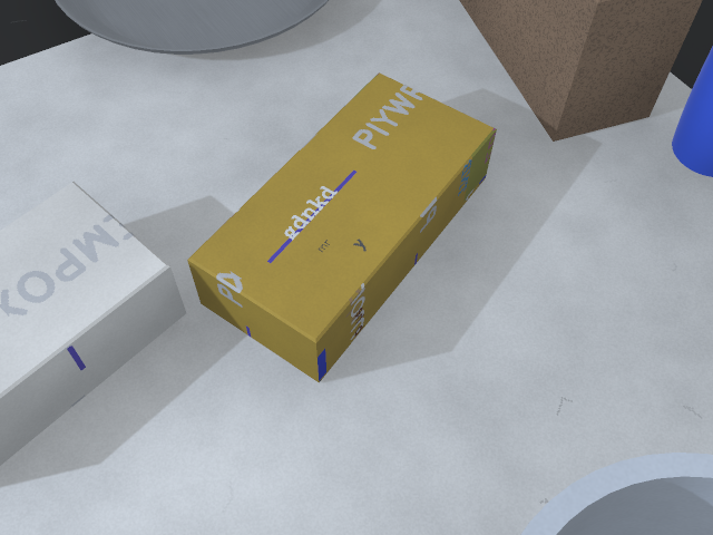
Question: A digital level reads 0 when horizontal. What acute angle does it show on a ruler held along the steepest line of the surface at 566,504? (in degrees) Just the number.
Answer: 0

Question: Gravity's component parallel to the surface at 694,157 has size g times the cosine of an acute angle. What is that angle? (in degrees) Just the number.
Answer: 5

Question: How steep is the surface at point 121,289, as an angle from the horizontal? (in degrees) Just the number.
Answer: 0

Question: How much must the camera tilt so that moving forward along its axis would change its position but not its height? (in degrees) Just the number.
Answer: 56

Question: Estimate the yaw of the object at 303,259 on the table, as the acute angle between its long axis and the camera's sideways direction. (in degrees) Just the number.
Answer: 55

